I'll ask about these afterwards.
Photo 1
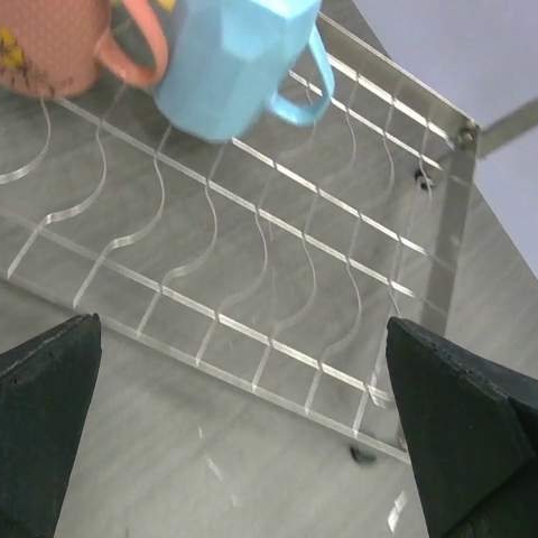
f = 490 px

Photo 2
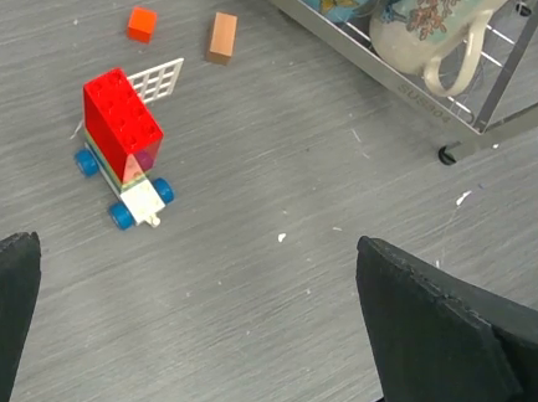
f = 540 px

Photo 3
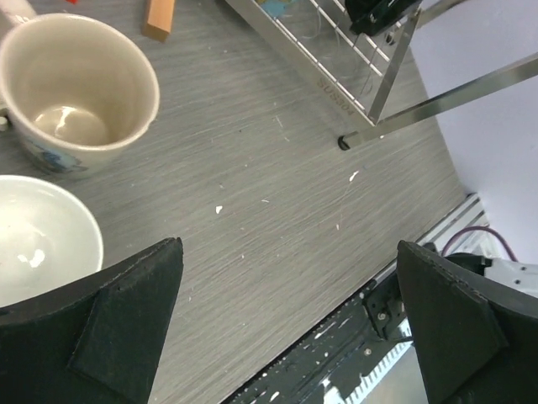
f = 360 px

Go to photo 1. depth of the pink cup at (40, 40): 10 in
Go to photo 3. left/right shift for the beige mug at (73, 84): left 7 in
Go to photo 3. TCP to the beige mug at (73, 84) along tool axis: 8 in
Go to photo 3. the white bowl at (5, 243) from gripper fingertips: 11 in
